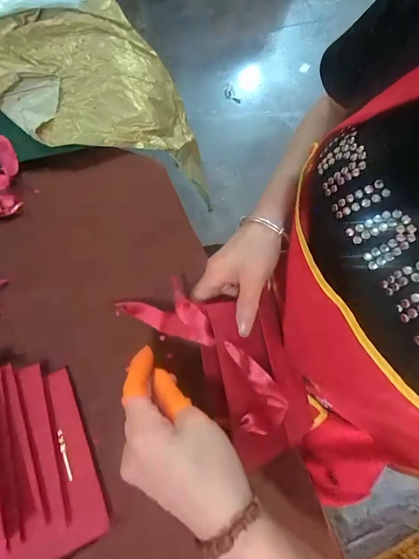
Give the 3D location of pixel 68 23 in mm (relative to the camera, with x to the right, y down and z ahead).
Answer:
(-229, -420, 423)

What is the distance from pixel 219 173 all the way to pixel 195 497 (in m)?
0.98

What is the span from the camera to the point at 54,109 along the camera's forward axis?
394mm

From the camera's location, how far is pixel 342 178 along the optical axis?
0.663 ft

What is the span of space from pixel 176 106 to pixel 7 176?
0.32m

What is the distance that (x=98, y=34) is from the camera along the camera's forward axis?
1.435 feet

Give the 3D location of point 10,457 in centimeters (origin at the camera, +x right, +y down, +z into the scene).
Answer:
(-17.7, 15.5, 27.4)

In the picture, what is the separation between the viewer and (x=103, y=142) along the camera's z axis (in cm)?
38.4

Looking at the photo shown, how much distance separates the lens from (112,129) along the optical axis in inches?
15.54

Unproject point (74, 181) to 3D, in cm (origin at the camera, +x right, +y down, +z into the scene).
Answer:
(-18.4, -13.5, 38.3)

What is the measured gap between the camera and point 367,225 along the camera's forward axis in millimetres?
200

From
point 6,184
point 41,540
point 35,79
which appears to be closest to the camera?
point 41,540

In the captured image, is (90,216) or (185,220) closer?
(90,216)

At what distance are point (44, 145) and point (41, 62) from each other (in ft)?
0.53

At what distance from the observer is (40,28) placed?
40.4cm

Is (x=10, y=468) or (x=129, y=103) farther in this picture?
(x=129, y=103)

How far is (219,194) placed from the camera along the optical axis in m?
0.99

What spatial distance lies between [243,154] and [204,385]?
97.1cm

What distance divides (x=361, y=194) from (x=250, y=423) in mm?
199

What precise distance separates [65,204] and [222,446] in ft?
1.13

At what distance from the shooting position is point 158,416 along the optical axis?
223mm

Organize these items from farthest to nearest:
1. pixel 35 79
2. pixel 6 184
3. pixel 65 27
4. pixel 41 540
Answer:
pixel 65 27 > pixel 35 79 > pixel 6 184 > pixel 41 540

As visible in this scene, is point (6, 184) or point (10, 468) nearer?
point (10, 468)
